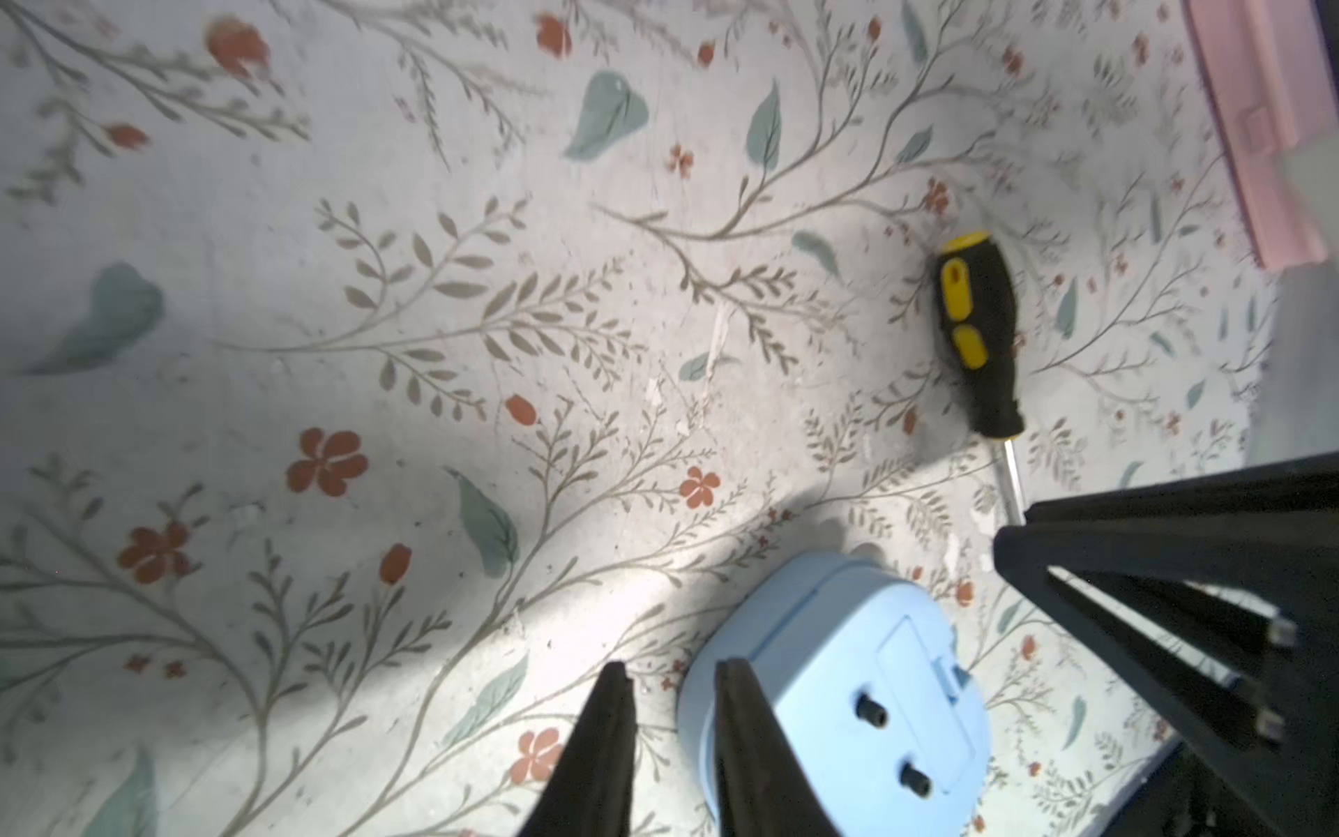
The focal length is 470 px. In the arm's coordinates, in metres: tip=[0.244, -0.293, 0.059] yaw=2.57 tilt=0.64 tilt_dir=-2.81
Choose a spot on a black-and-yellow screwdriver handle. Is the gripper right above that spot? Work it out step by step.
Black-and-yellow screwdriver handle: at (973, 286)
Spot straight below the gripper: (597, 602)
Error right in the image: about 0.143 m
Error up in the image: about 0.099 m
Image right, in the arm's axes = (cos(yaw), sin(yaw)) = (cos(2.57), sin(2.57)) = (-0.841, 0.541)
Image up, in the arm's axes = (-sin(yaw), cos(yaw)) = (-0.541, -0.841)
Move = error right * image right + error up * image up = 0.143 * (-0.841, 0.541) + 0.099 * (-0.541, -0.841) = (-0.174, -0.006) m
Target = tip + move = (0.244, -0.293) + (-0.174, -0.006) = (0.070, -0.299) m
Distance to move = sqrt((-0.174)^2 + (-0.006)^2) = 0.174 m
Lined up (within 0.02 m)? 0.174 >= 0.02, so no
